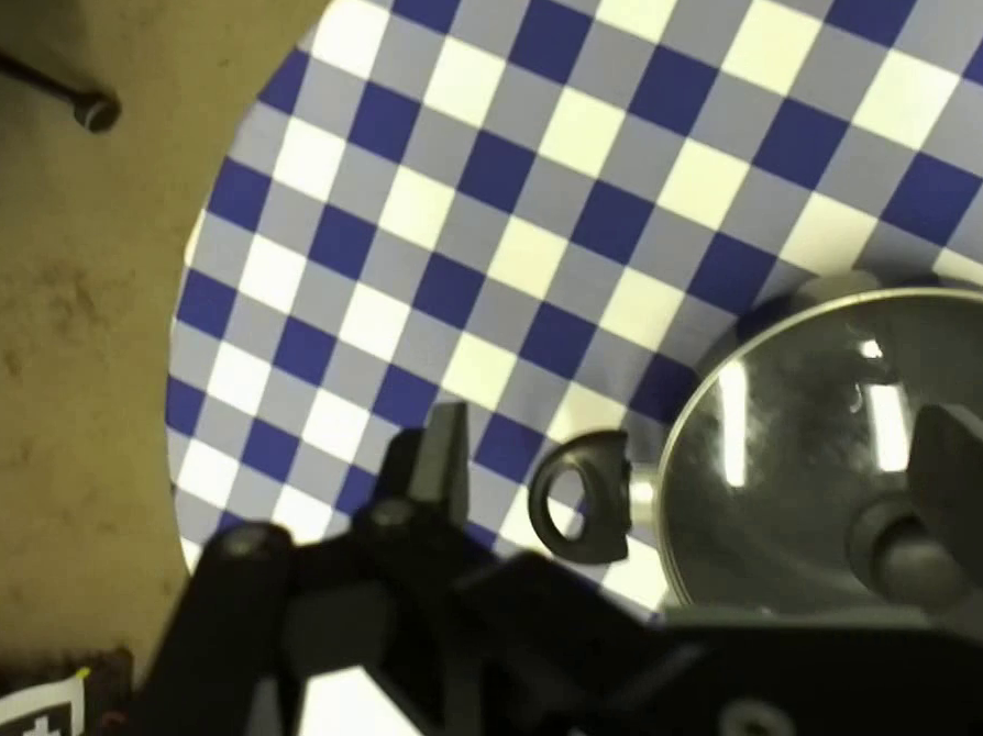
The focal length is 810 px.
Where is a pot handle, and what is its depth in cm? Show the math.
Position in the image: (589, 457)
Edge pixels: (528, 499), (628, 497)
Size in pixels = √((628 − 528)² + (499 − 497)²) = 100 px
Real size ≈ 5.6 cm
Depth = focal length × real size / size in pixels = 810 × 5.6 / 100 = 45.4 cm
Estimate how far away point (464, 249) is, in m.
0.534
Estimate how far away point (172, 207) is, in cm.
144.6
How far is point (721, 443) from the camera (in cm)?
43.9
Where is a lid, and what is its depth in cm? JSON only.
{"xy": [794, 536], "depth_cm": 45.0}
